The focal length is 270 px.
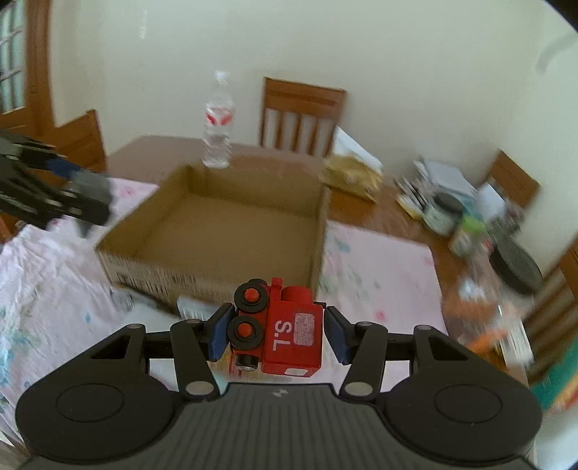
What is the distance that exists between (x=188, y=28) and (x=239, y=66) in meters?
0.368

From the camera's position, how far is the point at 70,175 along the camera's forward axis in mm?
191

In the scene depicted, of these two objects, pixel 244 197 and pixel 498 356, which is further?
pixel 244 197

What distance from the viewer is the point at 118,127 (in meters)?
1.350

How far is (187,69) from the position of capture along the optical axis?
1099 mm

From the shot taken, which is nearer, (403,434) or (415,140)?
(403,434)

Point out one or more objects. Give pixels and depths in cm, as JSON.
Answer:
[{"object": "red train", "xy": [281, 328], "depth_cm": 12.0}, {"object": "pink cloth", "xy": [379, 267], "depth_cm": 40.2}]

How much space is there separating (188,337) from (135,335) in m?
0.020

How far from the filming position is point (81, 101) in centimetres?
122.7

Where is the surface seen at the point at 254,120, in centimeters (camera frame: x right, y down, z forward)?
(-13.3, -64.6, 125.3)

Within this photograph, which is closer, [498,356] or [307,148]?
[498,356]

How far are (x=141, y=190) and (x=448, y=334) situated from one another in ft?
1.928

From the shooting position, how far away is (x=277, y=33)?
945 mm

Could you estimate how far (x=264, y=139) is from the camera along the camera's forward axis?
1247mm

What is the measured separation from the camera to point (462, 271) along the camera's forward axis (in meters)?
0.423

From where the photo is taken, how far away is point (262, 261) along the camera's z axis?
360 millimetres

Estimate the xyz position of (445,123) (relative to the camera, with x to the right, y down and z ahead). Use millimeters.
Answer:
(831, -634, 1068)

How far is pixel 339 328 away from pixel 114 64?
70.30 inches
